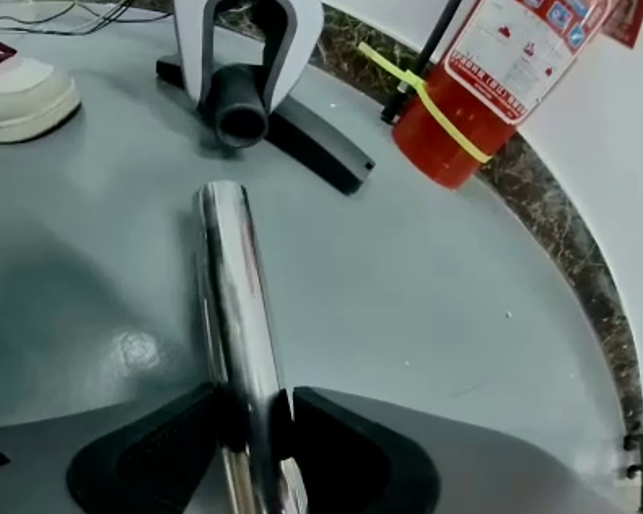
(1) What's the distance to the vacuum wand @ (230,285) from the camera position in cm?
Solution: About 10.5cm.
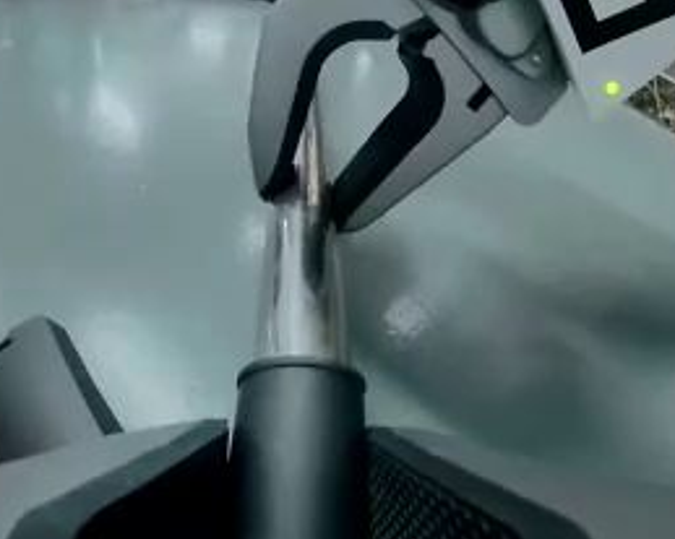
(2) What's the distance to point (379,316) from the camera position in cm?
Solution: About 22.5cm.
